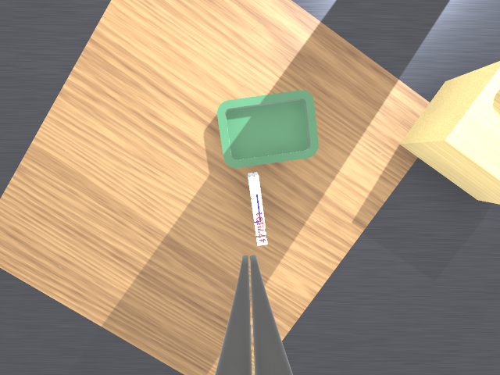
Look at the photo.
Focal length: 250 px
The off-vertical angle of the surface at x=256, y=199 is 89°.
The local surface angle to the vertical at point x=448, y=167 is 0°.
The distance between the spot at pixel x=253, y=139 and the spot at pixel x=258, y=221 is 0.08 m.
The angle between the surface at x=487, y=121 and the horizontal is 0°.
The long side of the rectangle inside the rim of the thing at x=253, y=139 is 0.07 m.
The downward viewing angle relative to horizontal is 83°.
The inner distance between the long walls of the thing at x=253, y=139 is 0.05 m.
